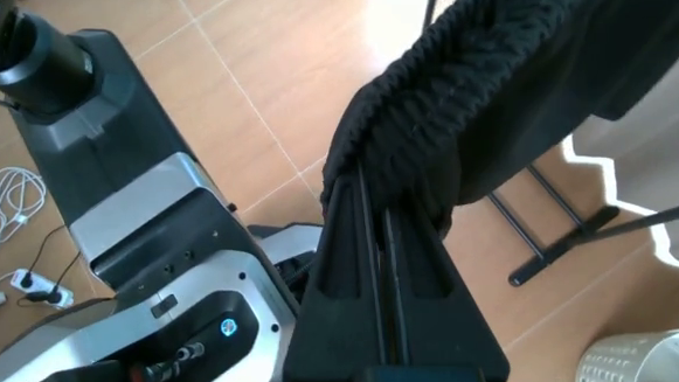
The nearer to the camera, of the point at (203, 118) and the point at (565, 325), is the point at (565, 325).
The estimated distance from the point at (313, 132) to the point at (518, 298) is 0.87 m.
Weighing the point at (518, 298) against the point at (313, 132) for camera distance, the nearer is the point at (518, 298).
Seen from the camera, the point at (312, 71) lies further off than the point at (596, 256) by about 0.27 m.
